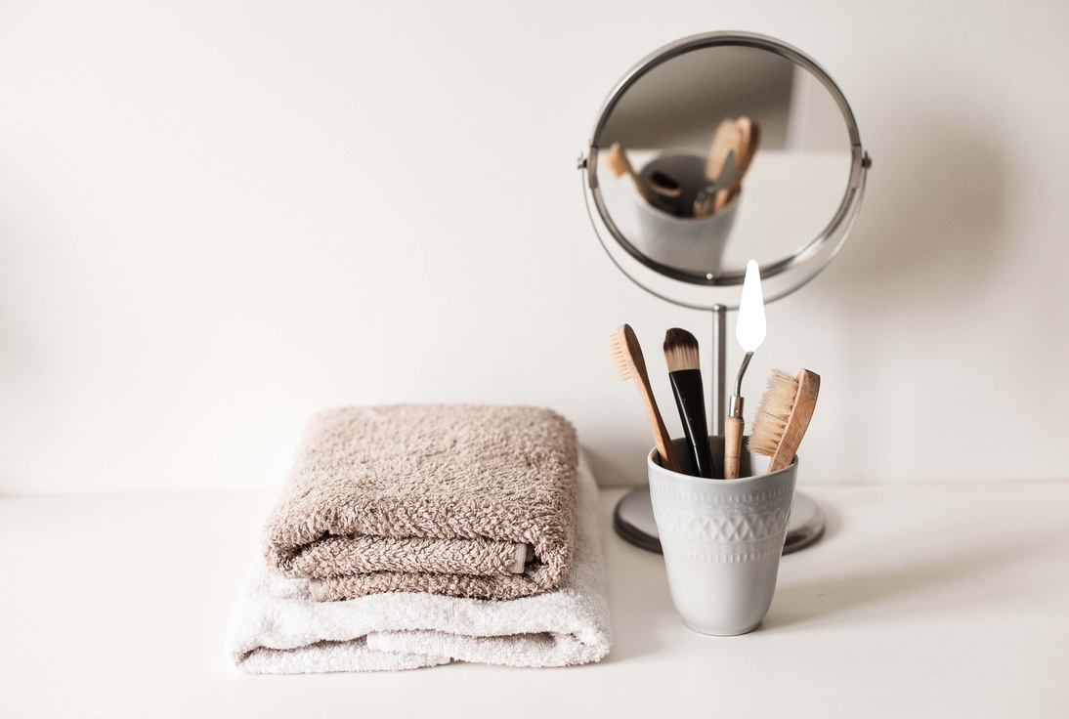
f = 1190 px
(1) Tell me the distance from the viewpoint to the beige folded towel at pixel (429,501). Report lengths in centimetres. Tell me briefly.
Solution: From the lens, the beige folded towel at pixel (429,501) is about 65.5 cm away.
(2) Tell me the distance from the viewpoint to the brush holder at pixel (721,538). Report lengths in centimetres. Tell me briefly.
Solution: From the lens, the brush holder at pixel (721,538) is about 63.5 cm away.
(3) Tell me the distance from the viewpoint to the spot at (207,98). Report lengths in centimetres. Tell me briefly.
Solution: From the lens, the spot at (207,98) is about 82.4 cm away.
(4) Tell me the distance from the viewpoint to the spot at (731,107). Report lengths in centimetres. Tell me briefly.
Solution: From the lens, the spot at (731,107) is about 76.5 cm away.
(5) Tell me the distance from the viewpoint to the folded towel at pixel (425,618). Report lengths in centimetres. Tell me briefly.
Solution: From the lens, the folded towel at pixel (425,618) is about 63.6 cm away.
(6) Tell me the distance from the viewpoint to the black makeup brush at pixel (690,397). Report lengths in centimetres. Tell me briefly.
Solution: From the lens, the black makeup brush at pixel (690,397) is about 66.8 cm away.
